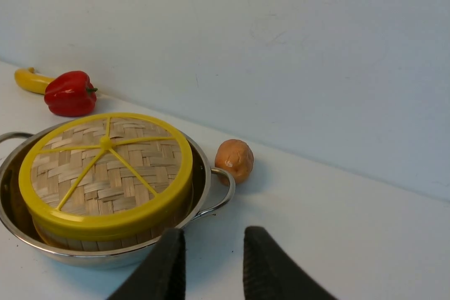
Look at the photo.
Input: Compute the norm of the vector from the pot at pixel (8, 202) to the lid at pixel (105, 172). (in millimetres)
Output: 123 mm
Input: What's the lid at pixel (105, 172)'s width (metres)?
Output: 0.214 m
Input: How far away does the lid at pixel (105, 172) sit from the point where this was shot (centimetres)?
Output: 46.6 cm
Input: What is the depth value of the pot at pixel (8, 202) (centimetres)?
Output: 46.5 cm
